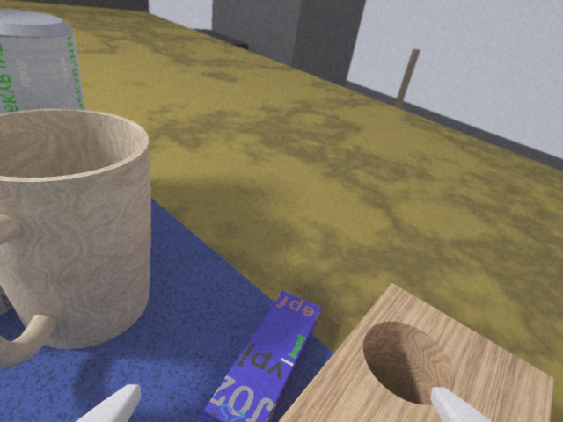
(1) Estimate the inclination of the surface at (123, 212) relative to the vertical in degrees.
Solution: 2
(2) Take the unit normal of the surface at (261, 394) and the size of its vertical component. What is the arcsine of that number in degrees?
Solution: 90
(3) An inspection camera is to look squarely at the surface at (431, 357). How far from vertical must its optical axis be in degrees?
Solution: 90
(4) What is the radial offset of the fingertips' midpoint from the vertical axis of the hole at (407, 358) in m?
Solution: 0.06
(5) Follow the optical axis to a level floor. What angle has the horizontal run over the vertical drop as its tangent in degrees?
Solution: 57
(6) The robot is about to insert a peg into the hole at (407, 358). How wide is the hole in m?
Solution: 0.04
